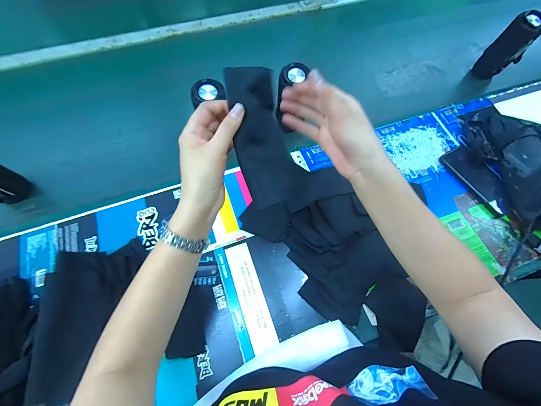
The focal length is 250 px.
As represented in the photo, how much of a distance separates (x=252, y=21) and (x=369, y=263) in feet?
2.48

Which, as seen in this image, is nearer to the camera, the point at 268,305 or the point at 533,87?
the point at 268,305

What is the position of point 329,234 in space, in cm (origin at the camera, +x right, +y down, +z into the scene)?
(10.2, 5.5, 43.6)

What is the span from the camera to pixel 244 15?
2.466ft

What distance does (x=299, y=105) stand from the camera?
0.36m

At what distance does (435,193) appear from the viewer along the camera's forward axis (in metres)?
0.52

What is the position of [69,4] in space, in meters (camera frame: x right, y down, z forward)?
(-1.012, -0.998, 1.262)

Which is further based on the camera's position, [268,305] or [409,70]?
[409,70]

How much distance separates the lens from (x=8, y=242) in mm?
448

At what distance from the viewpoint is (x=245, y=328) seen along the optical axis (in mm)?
404

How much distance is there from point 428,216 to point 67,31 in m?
1.65

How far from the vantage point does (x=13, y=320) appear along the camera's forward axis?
1.198 ft

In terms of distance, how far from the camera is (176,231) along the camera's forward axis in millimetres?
277

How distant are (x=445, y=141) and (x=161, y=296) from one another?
0.65 meters

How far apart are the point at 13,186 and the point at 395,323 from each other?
735 mm

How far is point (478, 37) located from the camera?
2.390 feet

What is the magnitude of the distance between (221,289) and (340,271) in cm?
20.5

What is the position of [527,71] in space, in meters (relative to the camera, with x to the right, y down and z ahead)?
(0.770, -0.394, 0.749)

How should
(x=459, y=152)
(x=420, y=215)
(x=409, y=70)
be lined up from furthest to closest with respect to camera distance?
(x=409, y=70)
(x=459, y=152)
(x=420, y=215)

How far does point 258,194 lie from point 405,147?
1.411 ft

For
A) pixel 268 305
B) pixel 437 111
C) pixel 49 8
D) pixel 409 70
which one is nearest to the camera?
pixel 268 305

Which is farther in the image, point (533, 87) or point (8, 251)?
point (533, 87)

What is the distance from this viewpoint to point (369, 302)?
0.42m
